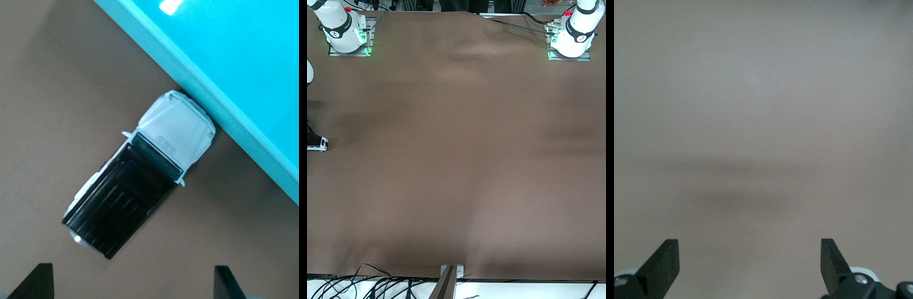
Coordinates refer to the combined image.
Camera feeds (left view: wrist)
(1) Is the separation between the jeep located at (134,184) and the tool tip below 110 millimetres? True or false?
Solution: True.
